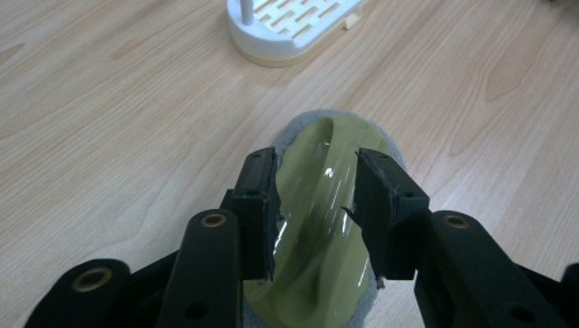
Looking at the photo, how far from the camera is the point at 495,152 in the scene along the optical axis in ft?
0.667

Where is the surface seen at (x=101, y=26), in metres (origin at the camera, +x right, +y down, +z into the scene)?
(-0.139, -0.102, 0.218)

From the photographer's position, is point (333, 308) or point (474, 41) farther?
point (474, 41)

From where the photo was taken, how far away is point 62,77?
202 mm

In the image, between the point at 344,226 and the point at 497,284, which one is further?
the point at 344,226

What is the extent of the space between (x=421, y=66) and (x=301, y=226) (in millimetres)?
168

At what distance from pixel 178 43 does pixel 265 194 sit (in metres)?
0.187

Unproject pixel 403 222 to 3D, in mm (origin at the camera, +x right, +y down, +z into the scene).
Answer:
(29, 15, 76)

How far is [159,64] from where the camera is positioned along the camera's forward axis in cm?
21.0

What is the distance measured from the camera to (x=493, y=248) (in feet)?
0.202

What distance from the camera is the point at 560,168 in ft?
0.664

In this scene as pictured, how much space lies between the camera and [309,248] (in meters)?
0.129

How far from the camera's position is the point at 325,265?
0.126 m

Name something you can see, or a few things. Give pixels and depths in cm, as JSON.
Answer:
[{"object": "olive-green scrubber", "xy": [321, 226], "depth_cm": 13.1}]

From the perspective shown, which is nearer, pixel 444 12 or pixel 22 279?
pixel 22 279

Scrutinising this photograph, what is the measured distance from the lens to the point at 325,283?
0.125 m

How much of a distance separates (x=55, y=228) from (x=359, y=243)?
16.9 centimetres

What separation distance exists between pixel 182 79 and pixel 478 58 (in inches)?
8.93
